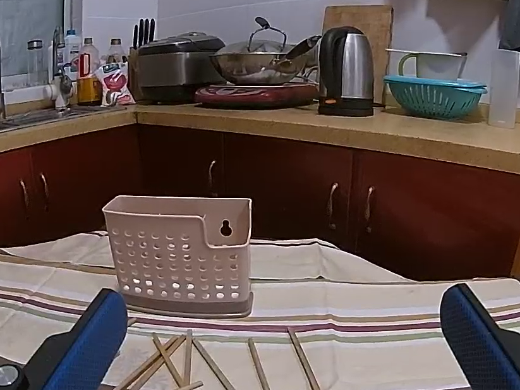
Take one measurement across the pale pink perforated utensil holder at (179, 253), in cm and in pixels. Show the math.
Physical size ≈ 15.7 cm
Edges: (176, 314), (178, 197)
Size in pixels = √((178 - 176)² + (314 - 197)²) = 117 px
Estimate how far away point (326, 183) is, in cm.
84.7
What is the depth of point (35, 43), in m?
1.309
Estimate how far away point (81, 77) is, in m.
1.345
